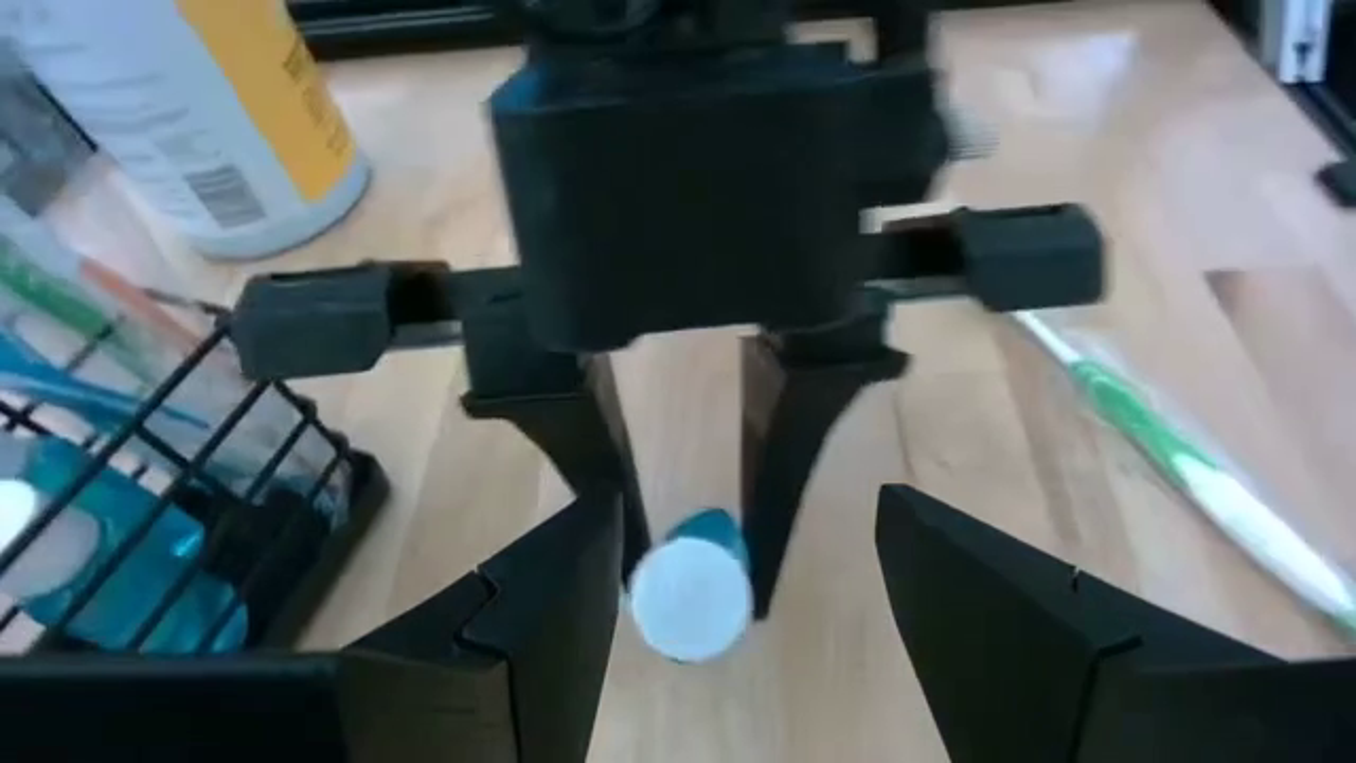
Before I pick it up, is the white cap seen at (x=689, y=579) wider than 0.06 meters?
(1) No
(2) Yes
1
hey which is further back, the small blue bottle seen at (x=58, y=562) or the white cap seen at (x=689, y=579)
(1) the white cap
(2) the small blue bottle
2
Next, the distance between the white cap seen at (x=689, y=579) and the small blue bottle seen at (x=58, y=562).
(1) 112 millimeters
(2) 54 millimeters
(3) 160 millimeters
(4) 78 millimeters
3
